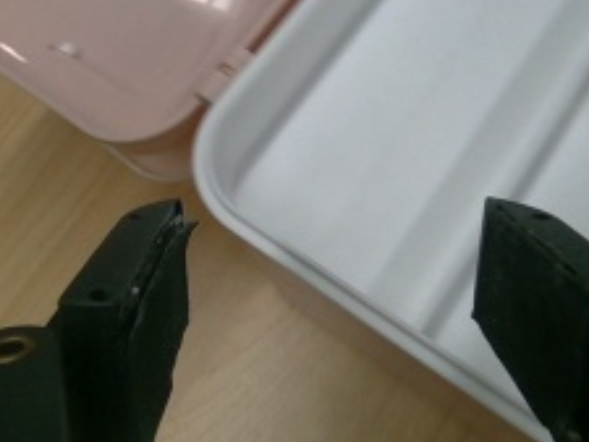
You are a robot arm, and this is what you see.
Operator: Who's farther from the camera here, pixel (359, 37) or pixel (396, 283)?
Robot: I'd go with pixel (359, 37).
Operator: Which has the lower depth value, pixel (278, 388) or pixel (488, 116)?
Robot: Pixel (488, 116), I think.
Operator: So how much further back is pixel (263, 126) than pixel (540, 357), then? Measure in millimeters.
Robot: Depth difference is 94 mm.
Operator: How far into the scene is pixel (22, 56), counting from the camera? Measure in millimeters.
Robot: Depth: 218 mm.
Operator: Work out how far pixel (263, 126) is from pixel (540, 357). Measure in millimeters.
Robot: Looks like 116 mm.
